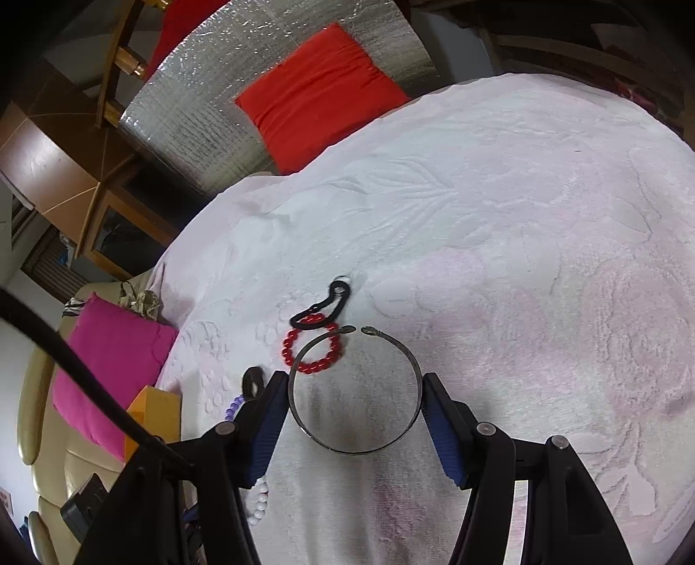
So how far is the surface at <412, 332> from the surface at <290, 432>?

Roughly 0.135m in a straight line.

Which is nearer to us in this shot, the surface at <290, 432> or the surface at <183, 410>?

The surface at <290, 432>.

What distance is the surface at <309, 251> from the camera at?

0.318m, roughly.

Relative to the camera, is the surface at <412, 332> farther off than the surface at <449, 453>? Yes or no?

yes

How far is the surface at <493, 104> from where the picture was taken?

0.270m.

